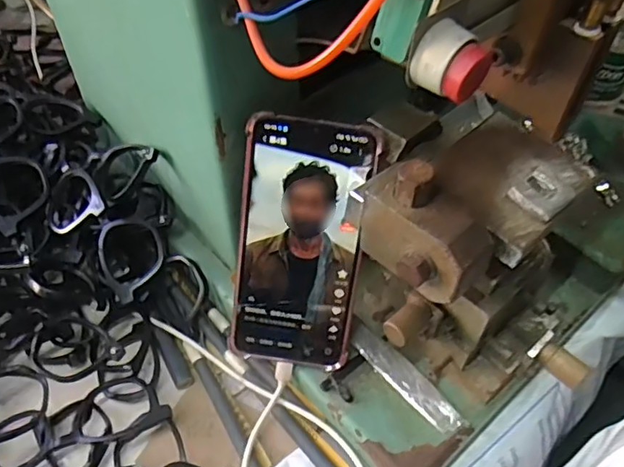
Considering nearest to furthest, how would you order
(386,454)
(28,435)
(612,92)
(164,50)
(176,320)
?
(164,50)
(386,454)
(28,435)
(176,320)
(612,92)

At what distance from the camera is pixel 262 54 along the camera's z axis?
0.237m

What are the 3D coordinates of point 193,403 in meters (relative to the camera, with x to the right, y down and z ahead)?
(-0.088, 0.125, 0.416)

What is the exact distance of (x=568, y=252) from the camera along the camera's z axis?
1.411 ft

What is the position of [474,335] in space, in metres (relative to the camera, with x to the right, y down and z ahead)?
(0.099, 0.063, 0.349)

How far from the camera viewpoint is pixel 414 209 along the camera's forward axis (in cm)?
28.4

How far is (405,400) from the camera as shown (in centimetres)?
37.5

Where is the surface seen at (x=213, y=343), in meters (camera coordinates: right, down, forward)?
(-0.076, 0.085, 0.437)

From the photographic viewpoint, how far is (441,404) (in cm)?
37.1

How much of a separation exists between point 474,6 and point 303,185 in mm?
158

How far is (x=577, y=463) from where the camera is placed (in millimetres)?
419

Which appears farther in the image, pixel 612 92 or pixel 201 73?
pixel 612 92

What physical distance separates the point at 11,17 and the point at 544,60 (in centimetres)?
70.8

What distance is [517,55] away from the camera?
0.239m

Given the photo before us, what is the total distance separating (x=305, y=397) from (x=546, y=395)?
18.2 centimetres

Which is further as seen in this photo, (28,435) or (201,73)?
(28,435)

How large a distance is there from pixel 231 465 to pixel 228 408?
0.128 feet

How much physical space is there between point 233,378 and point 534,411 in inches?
8.77

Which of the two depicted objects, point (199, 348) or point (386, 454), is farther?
point (199, 348)

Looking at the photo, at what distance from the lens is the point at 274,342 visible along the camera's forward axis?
1.248 ft

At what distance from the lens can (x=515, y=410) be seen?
1.354 feet

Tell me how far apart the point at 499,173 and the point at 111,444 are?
0.306m

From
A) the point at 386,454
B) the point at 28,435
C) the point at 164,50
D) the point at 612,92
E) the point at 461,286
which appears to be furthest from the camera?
the point at 612,92
